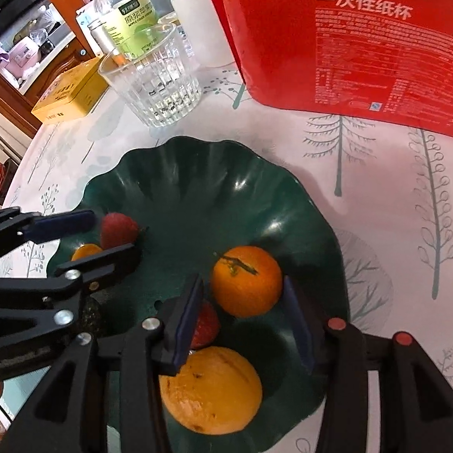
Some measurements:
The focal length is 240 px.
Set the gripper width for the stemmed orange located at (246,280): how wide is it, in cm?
approx. 3.5 centimetres
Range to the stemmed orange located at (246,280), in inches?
approx. 4.0 inches
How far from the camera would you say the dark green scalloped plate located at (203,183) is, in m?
approx. 0.168 metres
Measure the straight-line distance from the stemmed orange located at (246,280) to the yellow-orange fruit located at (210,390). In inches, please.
approx. 2.2 inches
